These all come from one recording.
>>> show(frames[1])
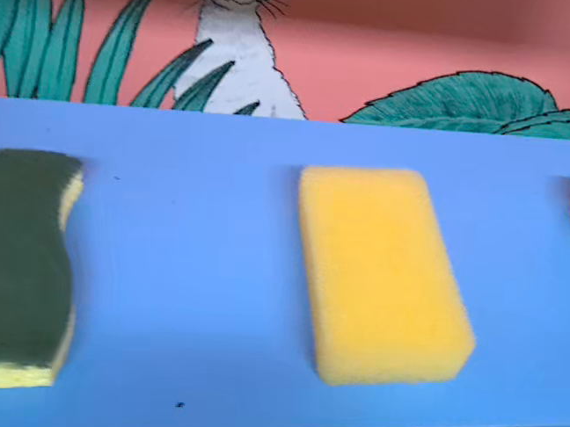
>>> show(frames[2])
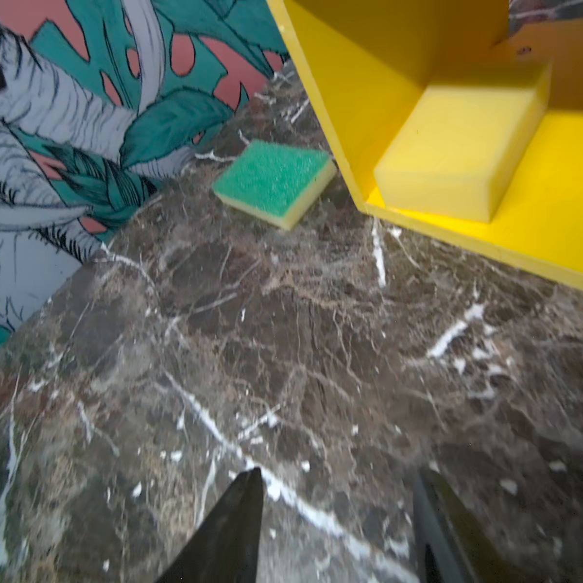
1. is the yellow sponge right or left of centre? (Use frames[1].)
right
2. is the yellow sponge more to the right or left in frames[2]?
right
